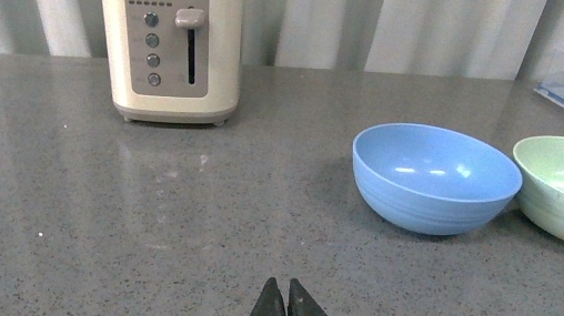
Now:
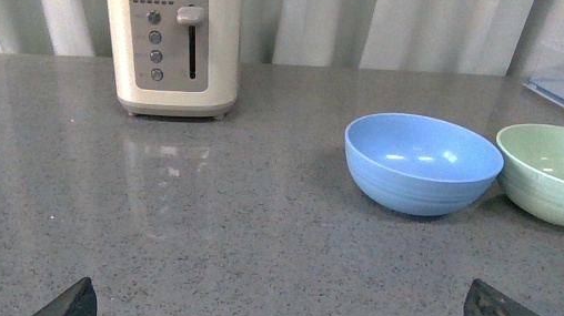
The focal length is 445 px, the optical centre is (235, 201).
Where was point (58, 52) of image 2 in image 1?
[52, 52]
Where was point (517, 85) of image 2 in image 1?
[528, 91]
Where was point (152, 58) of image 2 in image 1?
[149, 62]
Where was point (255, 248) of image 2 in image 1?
[257, 271]
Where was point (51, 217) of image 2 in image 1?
[39, 234]
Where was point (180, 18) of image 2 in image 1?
[178, 20]
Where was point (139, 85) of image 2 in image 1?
[135, 91]
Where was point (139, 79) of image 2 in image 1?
[135, 84]
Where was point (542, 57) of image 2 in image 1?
[553, 61]
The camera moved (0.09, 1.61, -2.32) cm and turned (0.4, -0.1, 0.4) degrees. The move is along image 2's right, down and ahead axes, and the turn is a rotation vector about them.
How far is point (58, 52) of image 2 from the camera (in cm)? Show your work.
In image 1: (52, 52)
Lens distortion: small
With the camera's turn undone = (52, 52) rotated by (-0.4, 0.1, -0.4) degrees = (52, 57)
Disparity in x = 52 - 58 = -6 px, too small to triangulate
Estimated depth: about 78.4 cm
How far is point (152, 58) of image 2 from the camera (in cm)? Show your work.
In image 1: (149, 62)
Lens distortion: small
With the camera's turn undone = (149, 62) rotated by (-0.4, 0.1, -0.4) degrees = (149, 66)
Disparity in y = 66 - 58 = 8 px, too small to triangulate
Estimated depth: about 49.6 cm
